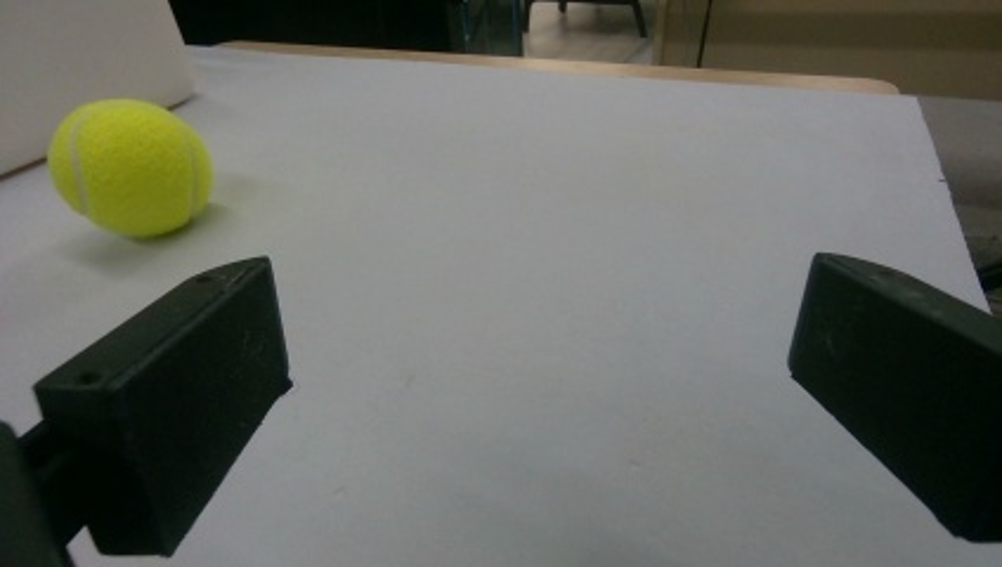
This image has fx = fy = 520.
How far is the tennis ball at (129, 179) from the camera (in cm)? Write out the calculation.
Physical size ≈ 6.4 cm
Edge pixels: (129, 100), (129, 235)
Size in pixels = 235 - 100 = 135 px
Distance = focal length · physical size / size in pixels = 520 · 6.4 / 135 = 24.7 cm
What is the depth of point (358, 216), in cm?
26.9
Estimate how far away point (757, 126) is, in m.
0.311
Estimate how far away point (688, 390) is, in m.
0.161
